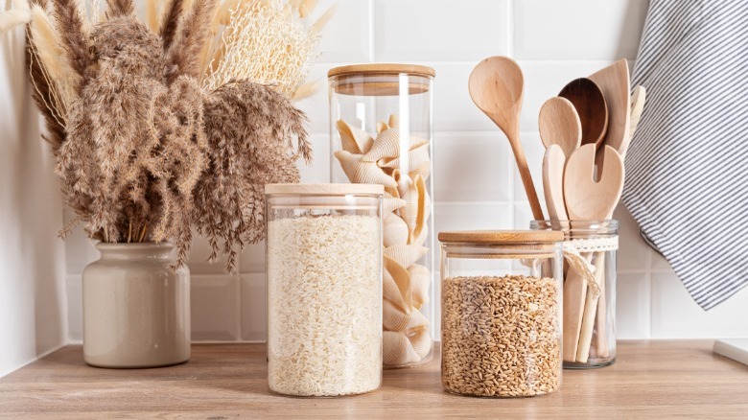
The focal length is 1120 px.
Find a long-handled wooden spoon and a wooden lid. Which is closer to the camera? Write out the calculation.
Long-handled wooden spoon: at (587, 209), depth ≈ 105.4 cm
Wooden lid: at (502, 236), depth ≈ 93.0 cm
Comparison: 93.0 < 105.4
Answer: wooden lid
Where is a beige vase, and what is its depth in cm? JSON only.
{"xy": [135, 307], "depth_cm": 105.6}
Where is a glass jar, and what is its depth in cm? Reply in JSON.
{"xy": [380, 156], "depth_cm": 104.3}
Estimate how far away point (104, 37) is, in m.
1.004
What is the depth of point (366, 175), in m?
1.036
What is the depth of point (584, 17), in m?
1.221
